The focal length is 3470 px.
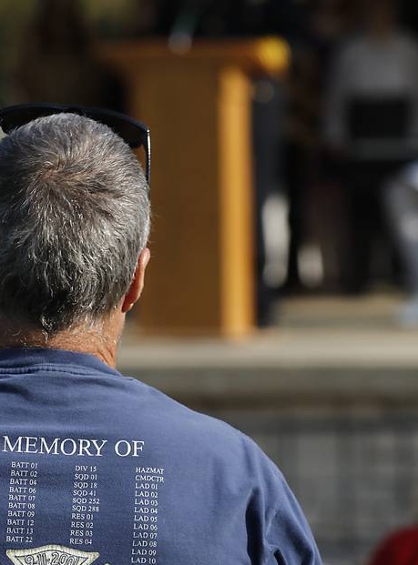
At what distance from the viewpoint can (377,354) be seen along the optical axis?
12611mm

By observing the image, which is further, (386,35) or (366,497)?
(386,35)

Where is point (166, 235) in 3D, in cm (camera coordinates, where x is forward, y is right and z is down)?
(1303, -16, -18)

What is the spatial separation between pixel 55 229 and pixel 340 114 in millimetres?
16010

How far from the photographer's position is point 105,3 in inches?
2948

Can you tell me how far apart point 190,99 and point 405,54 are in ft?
22.4

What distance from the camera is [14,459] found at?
378cm

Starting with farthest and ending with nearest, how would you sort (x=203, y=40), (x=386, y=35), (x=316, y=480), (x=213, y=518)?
1. (x=386, y=35)
2. (x=203, y=40)
3. (x=316, y=480)
4. (x=213, y=518)

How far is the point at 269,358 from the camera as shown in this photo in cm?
1234

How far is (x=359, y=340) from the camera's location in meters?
13.9

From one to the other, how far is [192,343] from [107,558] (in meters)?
9.56

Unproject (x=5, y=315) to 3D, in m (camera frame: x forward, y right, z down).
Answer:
(4.02, -0.24, 0.04)

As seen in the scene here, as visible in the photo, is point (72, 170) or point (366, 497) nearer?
point (72, 170)

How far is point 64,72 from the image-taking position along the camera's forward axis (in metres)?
19.1

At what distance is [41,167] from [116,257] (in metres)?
0.14

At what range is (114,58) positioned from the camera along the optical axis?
12.8m

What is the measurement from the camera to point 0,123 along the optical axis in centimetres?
440

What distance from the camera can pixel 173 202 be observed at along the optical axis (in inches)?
514

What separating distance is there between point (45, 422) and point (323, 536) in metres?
8.94

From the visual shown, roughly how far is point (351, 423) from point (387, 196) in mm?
4396

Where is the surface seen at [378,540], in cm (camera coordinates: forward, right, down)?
(1283, 63, 96)

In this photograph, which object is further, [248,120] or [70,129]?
[248,120]

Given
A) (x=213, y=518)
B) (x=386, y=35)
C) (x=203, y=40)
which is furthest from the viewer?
(x=386, y=35)
